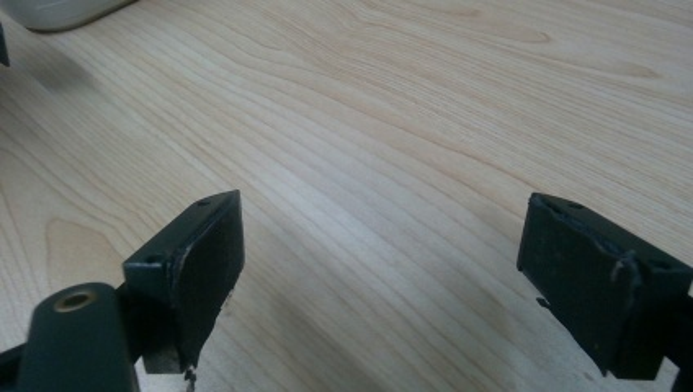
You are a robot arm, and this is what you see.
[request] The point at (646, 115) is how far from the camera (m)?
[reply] It's roughly 0.151m from the lens.
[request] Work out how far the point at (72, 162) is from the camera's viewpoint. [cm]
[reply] That's 15.0cm.
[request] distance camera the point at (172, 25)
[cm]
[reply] Looks like 20.9cm.
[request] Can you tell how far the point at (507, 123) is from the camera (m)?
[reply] Approximately 0.152m.
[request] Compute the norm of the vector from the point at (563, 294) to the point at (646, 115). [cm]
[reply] It comes to 12.2cm.
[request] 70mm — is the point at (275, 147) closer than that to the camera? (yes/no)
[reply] no
